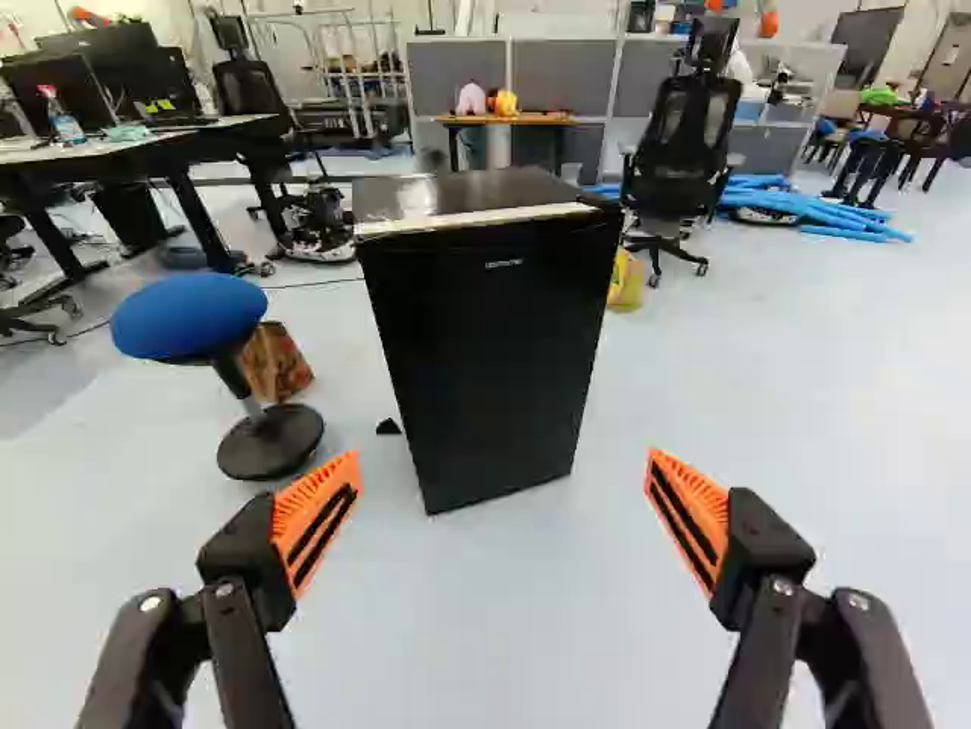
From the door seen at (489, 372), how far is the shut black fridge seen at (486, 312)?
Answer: 14.3 cm
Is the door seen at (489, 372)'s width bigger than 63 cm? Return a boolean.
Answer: false
